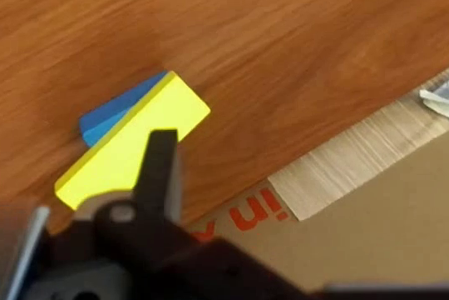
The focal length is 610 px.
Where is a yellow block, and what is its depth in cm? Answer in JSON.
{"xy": [171, 107], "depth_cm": 31.8}
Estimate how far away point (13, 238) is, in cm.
10.4
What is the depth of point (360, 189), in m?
0.39
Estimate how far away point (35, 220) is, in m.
0.11
